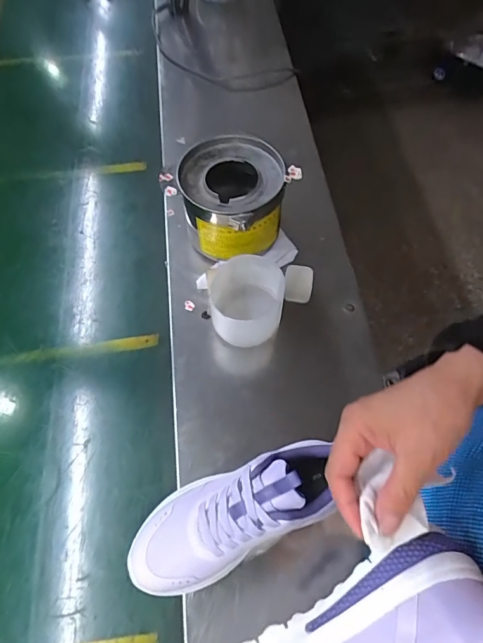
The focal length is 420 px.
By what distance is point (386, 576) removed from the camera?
295 millimetres

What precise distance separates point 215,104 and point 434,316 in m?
1.06

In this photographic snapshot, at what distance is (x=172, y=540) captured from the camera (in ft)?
1.33

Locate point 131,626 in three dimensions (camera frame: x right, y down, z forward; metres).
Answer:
(-0.115, 0.319, 0.442)

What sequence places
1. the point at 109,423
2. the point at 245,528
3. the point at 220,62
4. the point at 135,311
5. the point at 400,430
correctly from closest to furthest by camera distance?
the point at 400,430
the point at 245,528
the point at 109,423
the point at 135,311
the point at 220,62

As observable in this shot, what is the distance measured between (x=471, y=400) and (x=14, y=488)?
1.632 ft

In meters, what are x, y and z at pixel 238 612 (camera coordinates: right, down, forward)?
(-0.003, 0.347, 0.505)

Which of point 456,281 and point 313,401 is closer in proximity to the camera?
point 313,401

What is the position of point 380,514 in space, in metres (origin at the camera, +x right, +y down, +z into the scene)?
(0.088, 0.123, 0.269)

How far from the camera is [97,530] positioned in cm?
48.4

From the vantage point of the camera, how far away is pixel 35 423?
0.54m

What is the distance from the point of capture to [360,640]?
27.8 cm

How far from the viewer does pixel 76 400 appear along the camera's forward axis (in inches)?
21.77

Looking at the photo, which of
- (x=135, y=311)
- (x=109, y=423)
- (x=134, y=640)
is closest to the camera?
(x=134, y=640)

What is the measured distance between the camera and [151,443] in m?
0.53

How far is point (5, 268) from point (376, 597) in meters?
0.64

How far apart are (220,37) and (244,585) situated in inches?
43.40

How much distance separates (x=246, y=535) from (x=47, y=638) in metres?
0.25

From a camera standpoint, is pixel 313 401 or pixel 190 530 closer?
pixel 190 530

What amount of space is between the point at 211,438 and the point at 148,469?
8.7cm

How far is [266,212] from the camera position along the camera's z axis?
54.8 cm

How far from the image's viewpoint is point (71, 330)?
0.61 metres

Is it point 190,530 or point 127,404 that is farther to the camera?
point 127,404
